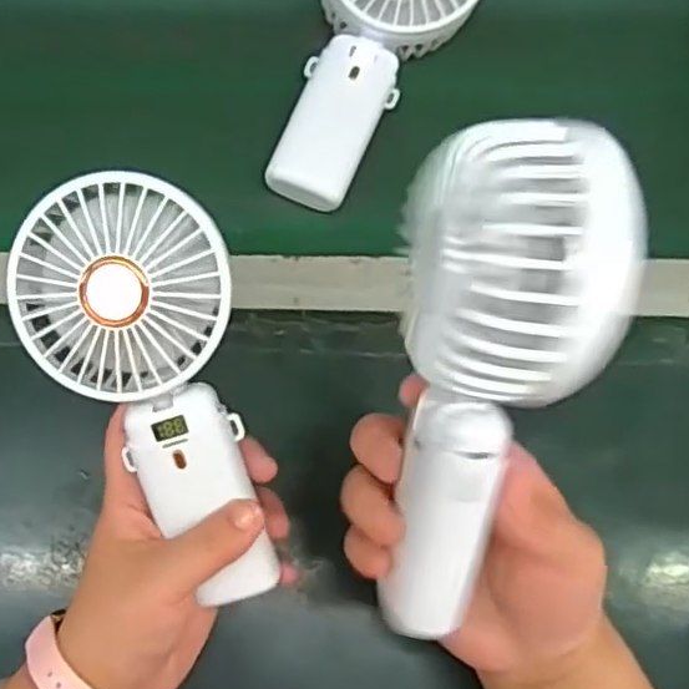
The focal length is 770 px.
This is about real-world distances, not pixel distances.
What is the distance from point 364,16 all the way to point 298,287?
151 mm

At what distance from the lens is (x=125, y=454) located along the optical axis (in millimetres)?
319

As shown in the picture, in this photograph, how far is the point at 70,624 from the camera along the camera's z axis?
30.8 centimetres

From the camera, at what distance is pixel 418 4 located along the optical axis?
45.5cm

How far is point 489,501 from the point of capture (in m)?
0.287

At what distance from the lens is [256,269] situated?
16.84 inches

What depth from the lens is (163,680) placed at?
1.047 ft

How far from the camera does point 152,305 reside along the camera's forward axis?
0.294m

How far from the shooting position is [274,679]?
14.81 inches

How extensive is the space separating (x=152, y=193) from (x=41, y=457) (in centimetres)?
16.7

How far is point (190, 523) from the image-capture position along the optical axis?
0.313 meters

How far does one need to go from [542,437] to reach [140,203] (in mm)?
253

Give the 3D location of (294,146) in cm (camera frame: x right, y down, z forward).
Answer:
(-3.3, -10.7, 43.8)

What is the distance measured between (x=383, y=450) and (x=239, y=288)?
145 mm

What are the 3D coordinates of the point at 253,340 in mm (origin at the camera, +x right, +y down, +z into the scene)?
(-52, -1, 408)

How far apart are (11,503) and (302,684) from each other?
0.569 feet

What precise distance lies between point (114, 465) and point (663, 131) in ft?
1.198

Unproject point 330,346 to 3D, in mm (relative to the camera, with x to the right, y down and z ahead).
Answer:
(-13, 3, 422)
